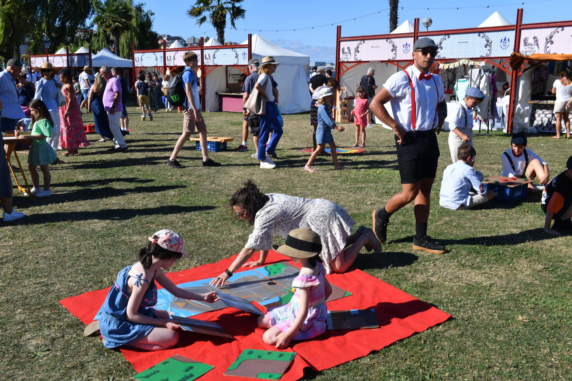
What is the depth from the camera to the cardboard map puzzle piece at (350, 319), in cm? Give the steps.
Edge pixels: (326, 321), (377, 318)
True size parallel to the image plane: about 37.5 cm
Size in pixels = sqrt((377 - 326)^2 + (321 - 318)^2) = 51 px
Focal length: about 480 px
Depth = focal length * true size / size in pixels = 480 * 37.5 / 51 = 352.9 cm
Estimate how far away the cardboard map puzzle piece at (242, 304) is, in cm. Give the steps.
Edge pixels: (217, 296), (263, 312)
True size parallel to the image plane: about 35.3 cm
Size in pixels = sqrt((263 - 217)^2 + (312 - 296)^2) = 49 px
Depth = focal length * true size / size in pixels = 480 * 35.3 / 49 = 345.8 cm
